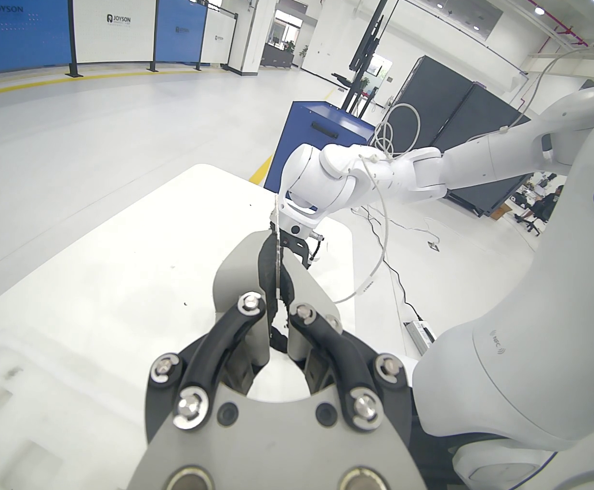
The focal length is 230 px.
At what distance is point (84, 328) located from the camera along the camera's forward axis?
0.996 ft

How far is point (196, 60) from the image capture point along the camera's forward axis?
4.236m

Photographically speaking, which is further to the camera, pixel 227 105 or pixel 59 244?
pixel 227 105

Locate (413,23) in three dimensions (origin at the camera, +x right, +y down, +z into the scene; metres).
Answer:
(2.723, -5.142, 5.229)

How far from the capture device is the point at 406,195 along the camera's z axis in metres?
0.431

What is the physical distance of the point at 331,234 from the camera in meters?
0.745

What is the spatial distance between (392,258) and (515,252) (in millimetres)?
2738

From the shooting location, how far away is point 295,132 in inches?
45.73

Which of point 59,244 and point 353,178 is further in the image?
point 59,244

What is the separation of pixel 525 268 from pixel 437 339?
380.7cm

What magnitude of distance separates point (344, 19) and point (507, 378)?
7.833m

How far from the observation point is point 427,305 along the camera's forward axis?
1.729m

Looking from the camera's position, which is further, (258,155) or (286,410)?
(258,155)

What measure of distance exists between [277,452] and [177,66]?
5840 millimetres

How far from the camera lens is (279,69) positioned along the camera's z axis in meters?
6.404

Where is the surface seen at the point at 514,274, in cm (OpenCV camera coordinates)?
(260.8, 35.6, 277.4)

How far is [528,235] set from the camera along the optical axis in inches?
168.42
